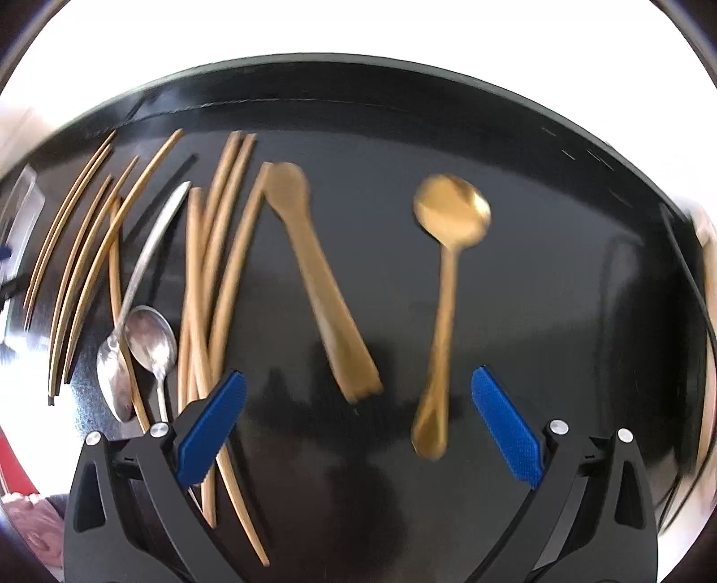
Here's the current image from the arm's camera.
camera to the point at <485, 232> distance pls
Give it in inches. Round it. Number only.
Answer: 6
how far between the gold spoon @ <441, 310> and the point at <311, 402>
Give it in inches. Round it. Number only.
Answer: 3
